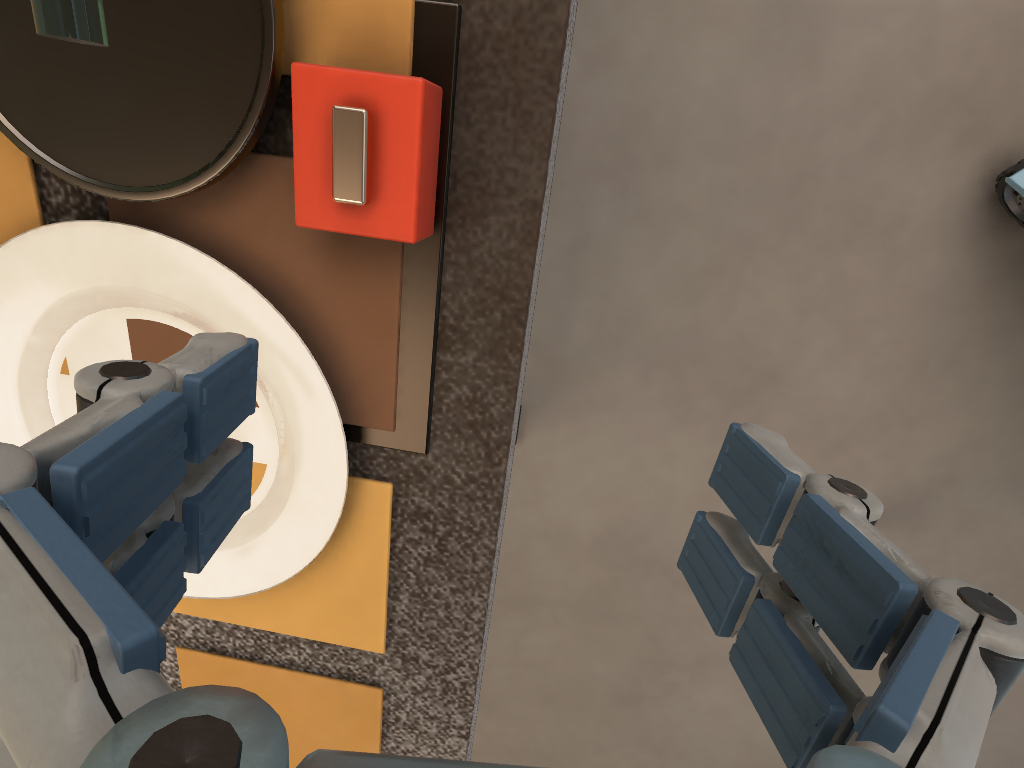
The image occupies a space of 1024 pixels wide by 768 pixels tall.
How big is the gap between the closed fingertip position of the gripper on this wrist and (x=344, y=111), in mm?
176

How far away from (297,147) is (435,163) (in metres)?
0.06

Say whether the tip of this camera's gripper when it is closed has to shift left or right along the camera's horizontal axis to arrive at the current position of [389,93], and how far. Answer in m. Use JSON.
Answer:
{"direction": "left", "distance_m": 0.047}

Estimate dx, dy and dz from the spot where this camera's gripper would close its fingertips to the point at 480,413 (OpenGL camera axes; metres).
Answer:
(-0.013, 0.003, -0.185)

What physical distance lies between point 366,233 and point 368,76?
0.07 m

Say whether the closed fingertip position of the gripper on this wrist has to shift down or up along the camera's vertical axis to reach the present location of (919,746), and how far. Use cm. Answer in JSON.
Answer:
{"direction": "down", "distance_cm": 2.1}

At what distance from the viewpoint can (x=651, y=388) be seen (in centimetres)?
111.4

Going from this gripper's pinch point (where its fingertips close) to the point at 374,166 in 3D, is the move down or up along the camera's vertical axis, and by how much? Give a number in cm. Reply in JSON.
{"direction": "up", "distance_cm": 11.9}

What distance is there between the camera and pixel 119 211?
1.012ft

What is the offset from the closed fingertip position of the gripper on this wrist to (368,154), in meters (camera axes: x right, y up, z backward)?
(-0.057, 0.122, -0.097)

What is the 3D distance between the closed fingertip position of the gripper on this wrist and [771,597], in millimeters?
74

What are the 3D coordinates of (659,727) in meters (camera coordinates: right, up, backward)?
(0.389, -0.907, -1.461)

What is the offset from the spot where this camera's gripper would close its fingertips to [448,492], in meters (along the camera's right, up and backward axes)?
(-0.035, -0.049, -0.209)

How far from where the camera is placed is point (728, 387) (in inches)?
43.04

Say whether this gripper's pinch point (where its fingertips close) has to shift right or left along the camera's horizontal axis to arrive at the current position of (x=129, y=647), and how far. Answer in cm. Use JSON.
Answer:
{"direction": "left", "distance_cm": 3.0}

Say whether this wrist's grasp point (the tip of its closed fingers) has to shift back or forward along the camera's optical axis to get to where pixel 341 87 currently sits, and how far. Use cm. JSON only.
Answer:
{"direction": "forward", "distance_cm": 9.3}

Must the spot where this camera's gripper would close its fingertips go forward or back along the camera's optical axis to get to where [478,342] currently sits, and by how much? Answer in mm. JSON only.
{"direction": "forward", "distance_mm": 169}

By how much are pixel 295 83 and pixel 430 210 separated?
0.256 feet

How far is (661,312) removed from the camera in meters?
1.05

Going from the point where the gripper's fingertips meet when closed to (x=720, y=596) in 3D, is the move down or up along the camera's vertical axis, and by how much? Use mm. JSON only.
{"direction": "down", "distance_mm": 32}
